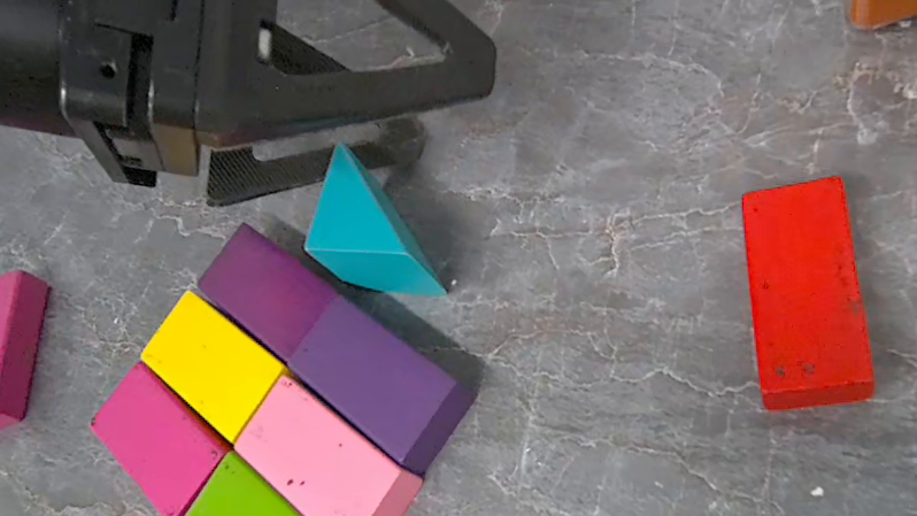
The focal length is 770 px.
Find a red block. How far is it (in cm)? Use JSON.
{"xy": [804, 287], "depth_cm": 21.7}
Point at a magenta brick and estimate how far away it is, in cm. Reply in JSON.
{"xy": [0, 331], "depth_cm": 31.6}
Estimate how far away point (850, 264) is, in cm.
21.5
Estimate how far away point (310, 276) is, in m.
0.275
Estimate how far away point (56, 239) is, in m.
0.350
